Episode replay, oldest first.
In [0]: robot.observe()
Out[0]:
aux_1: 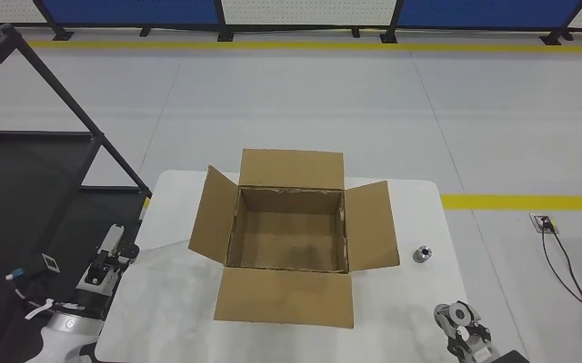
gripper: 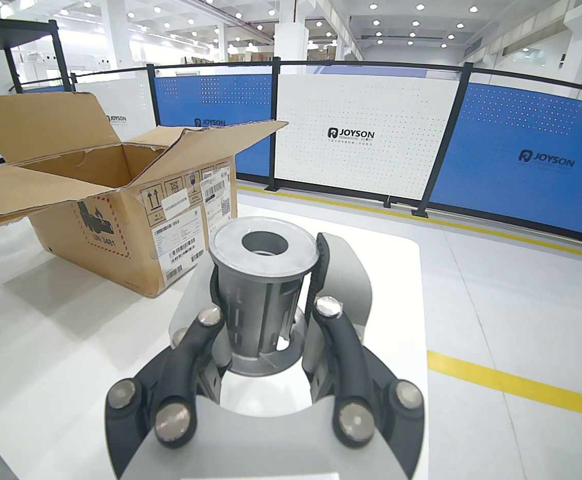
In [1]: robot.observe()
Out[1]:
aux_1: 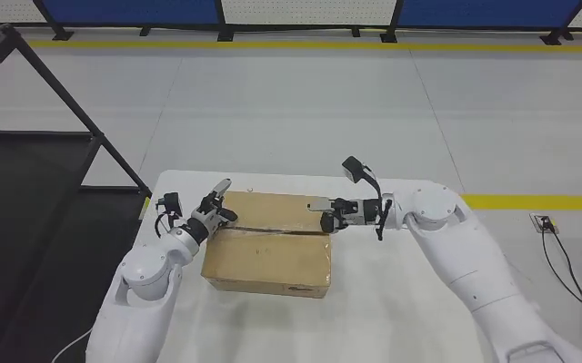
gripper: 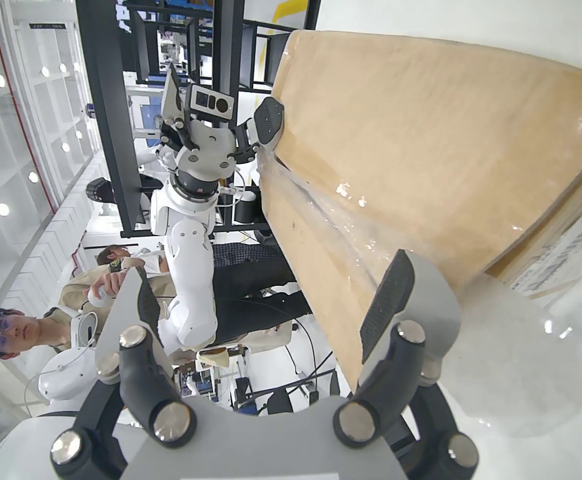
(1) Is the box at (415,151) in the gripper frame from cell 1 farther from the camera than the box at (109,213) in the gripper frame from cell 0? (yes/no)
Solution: No
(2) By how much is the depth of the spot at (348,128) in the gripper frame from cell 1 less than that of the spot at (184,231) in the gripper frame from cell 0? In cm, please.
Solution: 18.2
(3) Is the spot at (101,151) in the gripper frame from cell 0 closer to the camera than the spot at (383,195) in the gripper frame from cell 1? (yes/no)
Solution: No
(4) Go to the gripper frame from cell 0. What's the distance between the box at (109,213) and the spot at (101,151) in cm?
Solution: 31.7
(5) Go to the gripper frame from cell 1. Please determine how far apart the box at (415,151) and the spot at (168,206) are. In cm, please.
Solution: 34.9
